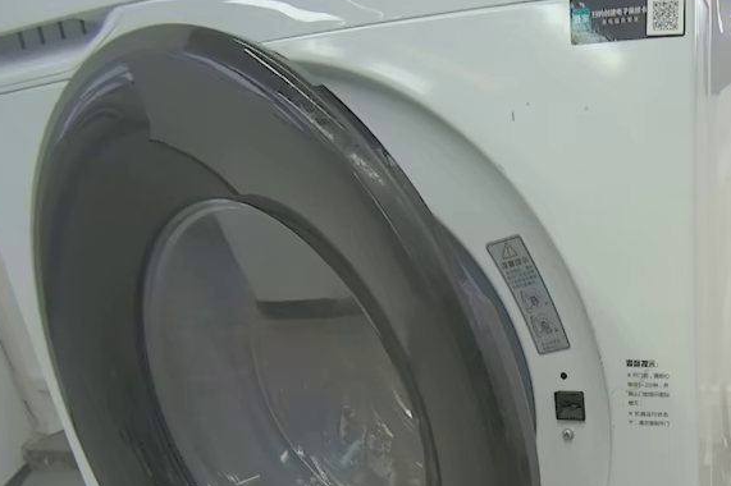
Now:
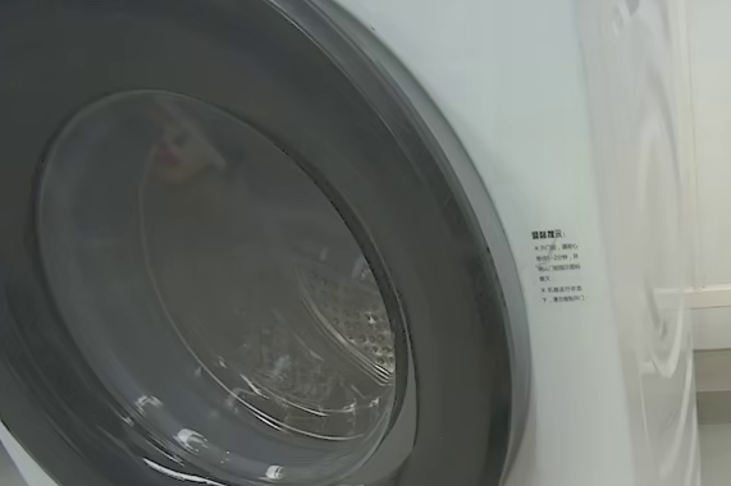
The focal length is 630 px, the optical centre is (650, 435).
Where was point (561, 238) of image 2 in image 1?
[653, 368]
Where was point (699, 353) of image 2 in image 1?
out of view
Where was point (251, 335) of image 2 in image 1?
[340, 419]
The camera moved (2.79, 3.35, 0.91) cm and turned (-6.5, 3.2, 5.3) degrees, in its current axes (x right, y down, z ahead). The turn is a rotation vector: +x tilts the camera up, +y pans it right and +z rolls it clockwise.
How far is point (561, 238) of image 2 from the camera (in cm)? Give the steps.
Same point in image 1: (653, 368)
Lens distortion: small
With the camera's turn undone = (653, 368) rotated by (6.5, -3.2, -5.3) degrees = (608, 296)
Parallax in y = 296 - 238 = 58 px
Pixels from centre = 296 - 435 = -139 px
Depth = (focal length * move down - pixels from centre * move ahead) / parallax = (630 * 3.35 - (-139) * 0.91) / 58 = (2110.5 - (-126.49)) / 58 = 2236.99 / 58 = 38.6 cm
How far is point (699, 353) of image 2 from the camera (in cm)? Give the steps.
Same point in image 1: out of view, so can't triangulate
Estimated depth ~ 127.9 cm
